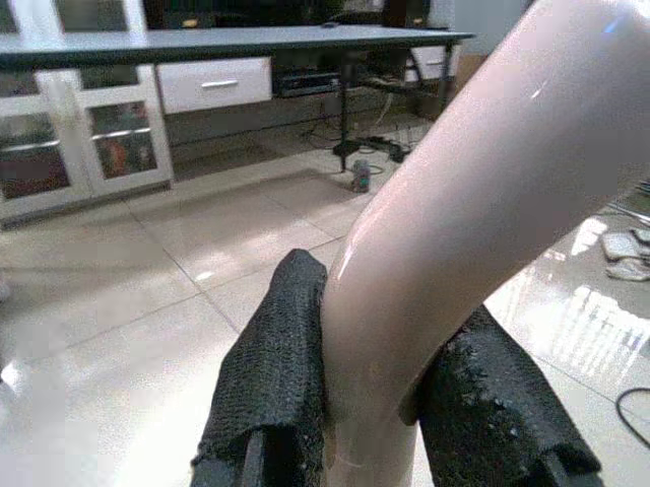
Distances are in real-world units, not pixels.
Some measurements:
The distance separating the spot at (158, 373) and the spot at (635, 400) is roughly 102.1 cm.
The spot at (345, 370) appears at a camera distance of 6.6 cm.
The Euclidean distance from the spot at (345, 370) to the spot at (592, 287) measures 137.4 cm.
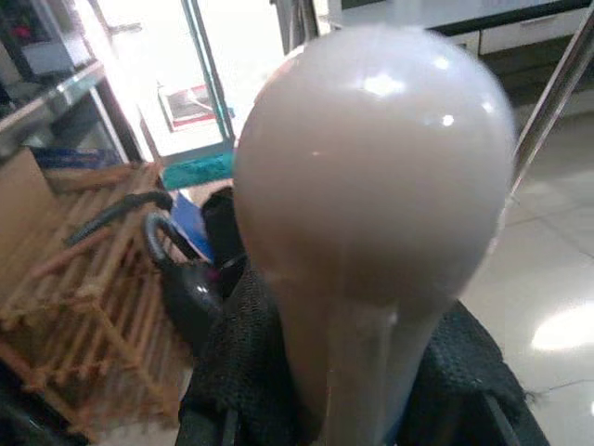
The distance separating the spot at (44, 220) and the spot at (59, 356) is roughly 31.3 cm.
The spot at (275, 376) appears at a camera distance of 5.8 cm.
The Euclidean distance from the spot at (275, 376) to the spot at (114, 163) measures 128.6 cm.
